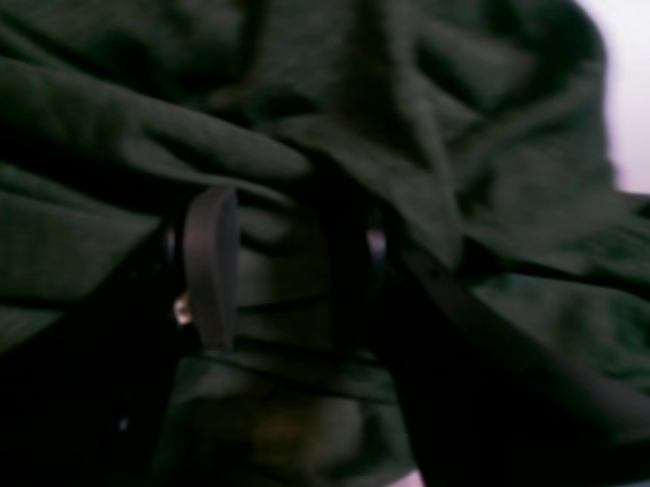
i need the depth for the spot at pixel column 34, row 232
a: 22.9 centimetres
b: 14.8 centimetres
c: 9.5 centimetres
c
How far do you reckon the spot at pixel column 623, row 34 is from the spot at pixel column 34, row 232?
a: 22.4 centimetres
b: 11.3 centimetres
a
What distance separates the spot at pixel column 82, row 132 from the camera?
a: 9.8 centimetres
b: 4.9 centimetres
a
